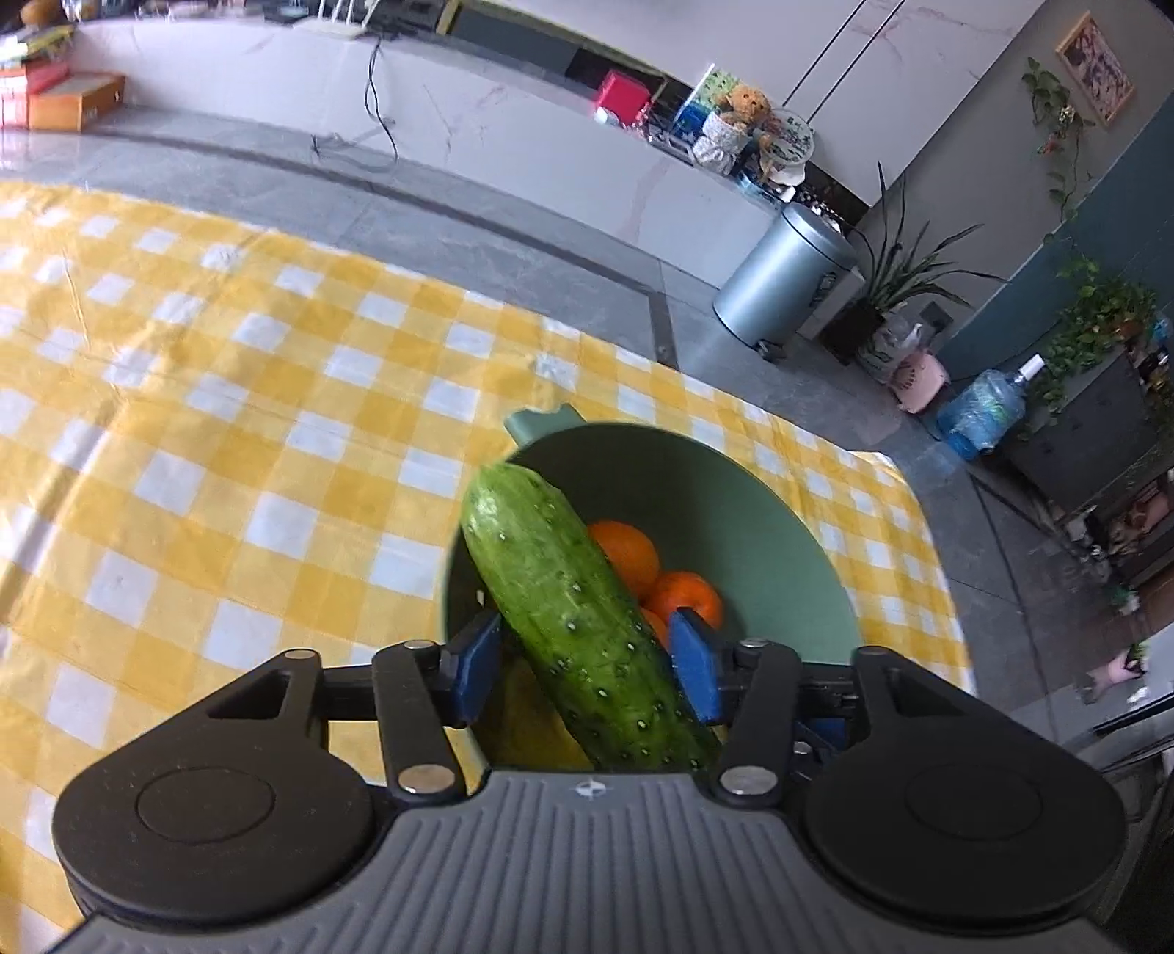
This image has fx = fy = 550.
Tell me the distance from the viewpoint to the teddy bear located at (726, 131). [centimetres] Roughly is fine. about 131 cm
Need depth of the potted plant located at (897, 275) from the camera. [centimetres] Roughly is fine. about 158 cm
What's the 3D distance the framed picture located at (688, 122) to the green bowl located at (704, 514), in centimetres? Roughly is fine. about 159 cm
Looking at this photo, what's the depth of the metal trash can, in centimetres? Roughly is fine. about 126 cm
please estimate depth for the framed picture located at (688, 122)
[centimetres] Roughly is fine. about 137 cm
